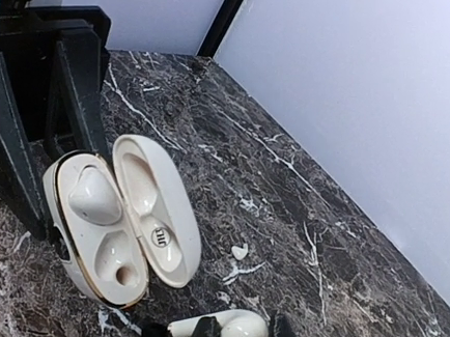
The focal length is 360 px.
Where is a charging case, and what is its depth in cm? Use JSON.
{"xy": [121, 224], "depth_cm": 11.0}
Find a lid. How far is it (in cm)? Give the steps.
Position in the image: (159, 206)
Edges: (132, 135), (186, 284)
Apparent size = √((186 - 132)² + (284 - 135)²) = 158 px
Actual size ≈ 5.1 cm
Depth = focal length × actual size / apparent size = 360 × 5.1 / 158 = 11.6 cm
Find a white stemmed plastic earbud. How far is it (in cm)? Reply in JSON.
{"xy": [94, 200], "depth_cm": 10.0}
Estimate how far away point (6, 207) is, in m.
0.293
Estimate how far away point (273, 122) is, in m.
0.727
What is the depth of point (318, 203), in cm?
57.3
